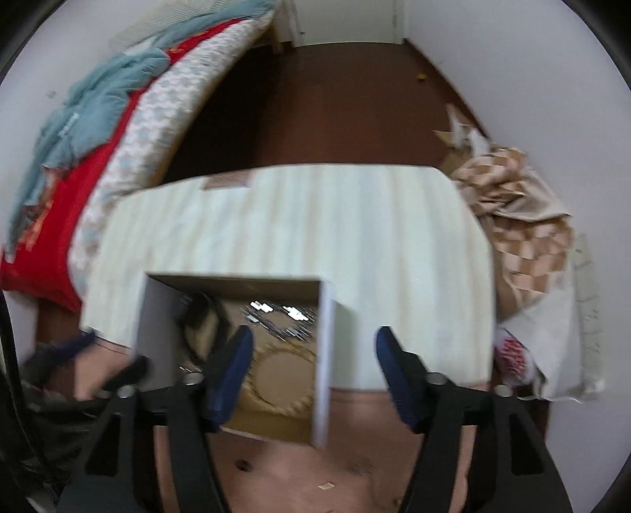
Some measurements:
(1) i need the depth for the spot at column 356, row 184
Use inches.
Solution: 10.5
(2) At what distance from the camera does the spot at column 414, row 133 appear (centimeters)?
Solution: 86.4
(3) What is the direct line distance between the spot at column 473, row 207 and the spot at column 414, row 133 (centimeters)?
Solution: 61.9
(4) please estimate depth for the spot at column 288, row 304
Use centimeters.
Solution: 22.7
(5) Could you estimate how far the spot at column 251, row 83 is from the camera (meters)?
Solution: 1.200
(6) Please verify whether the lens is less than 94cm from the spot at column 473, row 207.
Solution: yep
